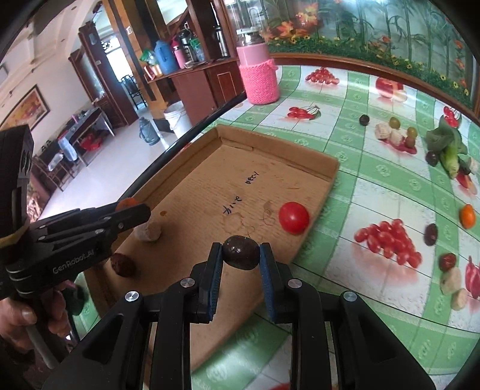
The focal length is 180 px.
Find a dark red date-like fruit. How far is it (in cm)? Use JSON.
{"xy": [122, 264], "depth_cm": 17.9}
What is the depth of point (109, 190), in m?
1.715
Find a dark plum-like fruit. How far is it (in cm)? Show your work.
Pixel: (241, 252)
Edges: (239, 269), (242, 235)
Size in the image = √((242 - 239)² + (269 - 235)²) = 34 px
Actual size ≈ 2.3 cm
Distance from the camera = focal length · actual size / size in the image = 180 · 2.3 / 34 = 12.2 cm
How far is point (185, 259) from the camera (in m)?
0.189
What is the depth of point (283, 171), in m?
0.235
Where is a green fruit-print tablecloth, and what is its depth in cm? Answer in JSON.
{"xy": [354, 168], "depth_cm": 21.4}
